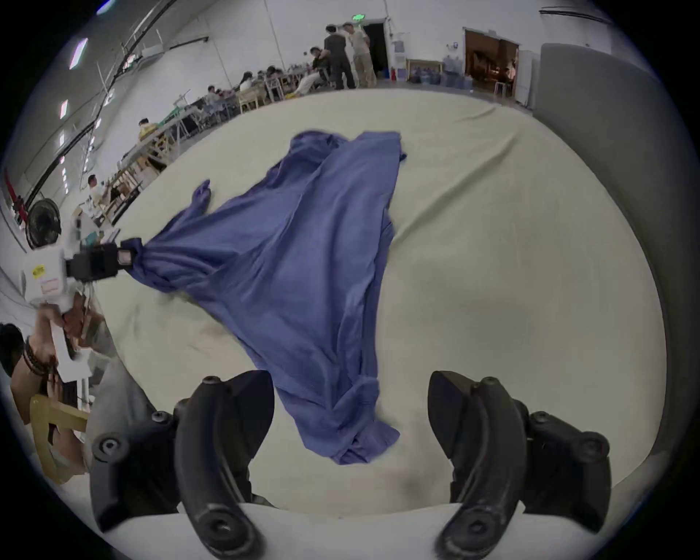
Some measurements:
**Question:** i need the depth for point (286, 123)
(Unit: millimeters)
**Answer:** Around 577 millimeters.

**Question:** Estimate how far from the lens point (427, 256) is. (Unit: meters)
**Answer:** Around 0.204 meters.

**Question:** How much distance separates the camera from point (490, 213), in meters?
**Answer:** Around 0.225 meters.

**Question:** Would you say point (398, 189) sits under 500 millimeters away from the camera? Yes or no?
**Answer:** Yes.

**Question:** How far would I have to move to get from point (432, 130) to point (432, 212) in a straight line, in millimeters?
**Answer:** Around 327 millimeters.

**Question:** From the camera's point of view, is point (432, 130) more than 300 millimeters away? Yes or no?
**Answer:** Yes.

